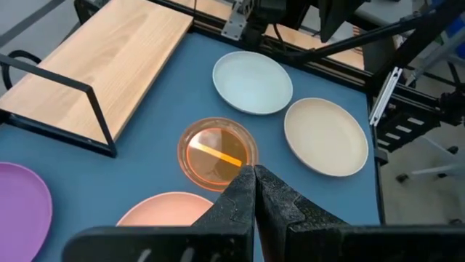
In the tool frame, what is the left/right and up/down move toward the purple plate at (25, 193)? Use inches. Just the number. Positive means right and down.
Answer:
[-12.9, 5.9]
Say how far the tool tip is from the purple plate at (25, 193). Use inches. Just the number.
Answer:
16.2
